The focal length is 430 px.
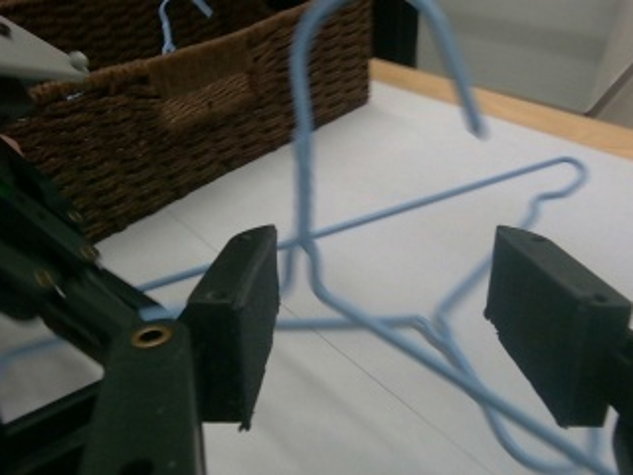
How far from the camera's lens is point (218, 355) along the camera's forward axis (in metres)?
0.074

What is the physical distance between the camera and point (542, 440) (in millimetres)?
191

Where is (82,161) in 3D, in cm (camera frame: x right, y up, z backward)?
(-15.8, 5.2, -30.1)

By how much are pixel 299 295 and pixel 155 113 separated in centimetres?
16.7

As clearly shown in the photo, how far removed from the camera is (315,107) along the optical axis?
42.0 cm

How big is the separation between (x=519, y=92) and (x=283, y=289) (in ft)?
5.690

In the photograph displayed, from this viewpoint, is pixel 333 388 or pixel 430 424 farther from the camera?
pixel 333 388

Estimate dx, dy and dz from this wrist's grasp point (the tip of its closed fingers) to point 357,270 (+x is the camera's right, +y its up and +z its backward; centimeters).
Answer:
(1.1, -1.5, -17.3)

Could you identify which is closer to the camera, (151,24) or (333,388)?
(333,388)

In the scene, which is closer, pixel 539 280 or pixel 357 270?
pixel 539 280

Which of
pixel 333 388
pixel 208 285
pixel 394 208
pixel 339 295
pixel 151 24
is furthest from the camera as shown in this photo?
pixel 151 24

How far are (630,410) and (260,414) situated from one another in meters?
0.184

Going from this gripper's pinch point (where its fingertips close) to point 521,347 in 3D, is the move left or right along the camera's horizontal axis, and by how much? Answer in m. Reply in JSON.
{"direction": "right", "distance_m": 0.026}

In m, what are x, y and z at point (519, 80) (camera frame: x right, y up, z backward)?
(0.804, 0.624, -1.645)

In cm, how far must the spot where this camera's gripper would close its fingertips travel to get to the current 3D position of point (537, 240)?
3.8

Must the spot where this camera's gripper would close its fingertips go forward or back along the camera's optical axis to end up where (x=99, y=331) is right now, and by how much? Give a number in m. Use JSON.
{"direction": "forward", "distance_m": 0.070}

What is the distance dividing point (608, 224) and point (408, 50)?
1.698m

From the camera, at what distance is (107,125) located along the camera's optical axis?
29.9cm

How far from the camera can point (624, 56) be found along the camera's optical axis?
1.656 metres

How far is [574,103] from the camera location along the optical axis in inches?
61.45

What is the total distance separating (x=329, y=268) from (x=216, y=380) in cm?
21.7

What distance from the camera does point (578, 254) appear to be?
274 millimetres

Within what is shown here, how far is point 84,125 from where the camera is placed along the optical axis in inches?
11.42

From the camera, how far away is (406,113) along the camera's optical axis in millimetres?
443

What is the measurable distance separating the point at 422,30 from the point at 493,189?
171.5cm

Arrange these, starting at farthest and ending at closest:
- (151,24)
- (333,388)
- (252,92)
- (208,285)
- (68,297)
(151,24)
(252,92)
(333,388)
(68,297)
(208,285)

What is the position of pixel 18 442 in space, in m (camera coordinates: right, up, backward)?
(-0.041, -0.028, -0.061)
